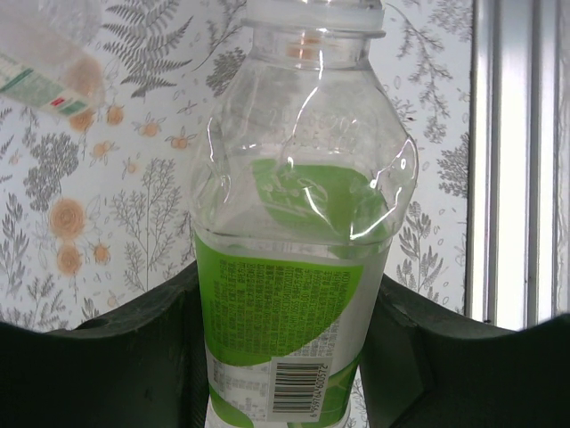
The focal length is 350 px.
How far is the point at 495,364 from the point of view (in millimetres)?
48

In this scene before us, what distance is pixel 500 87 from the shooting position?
0.285m

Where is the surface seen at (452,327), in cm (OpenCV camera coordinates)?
(3.6, 2.3, 7.2)

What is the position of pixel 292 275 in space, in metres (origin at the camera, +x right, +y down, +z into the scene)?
(0.003, 0.014, 0.080)

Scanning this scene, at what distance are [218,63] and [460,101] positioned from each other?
0.718 feet

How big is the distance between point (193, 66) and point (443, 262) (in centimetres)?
29.0

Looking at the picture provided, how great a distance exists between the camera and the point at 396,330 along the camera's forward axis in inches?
3.11

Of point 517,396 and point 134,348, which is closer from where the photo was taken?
point 517,396

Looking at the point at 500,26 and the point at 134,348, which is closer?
the point at 134,348

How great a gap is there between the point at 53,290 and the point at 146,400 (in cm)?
35.3

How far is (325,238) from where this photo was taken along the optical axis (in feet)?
0.254

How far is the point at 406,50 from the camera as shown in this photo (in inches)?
11.78

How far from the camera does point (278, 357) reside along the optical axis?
9.3cm

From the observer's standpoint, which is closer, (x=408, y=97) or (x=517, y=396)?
(x=517, y=396)

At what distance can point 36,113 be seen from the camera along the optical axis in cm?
36.8

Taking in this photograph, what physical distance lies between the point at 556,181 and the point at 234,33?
305mm

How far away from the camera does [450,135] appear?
29.0 cm
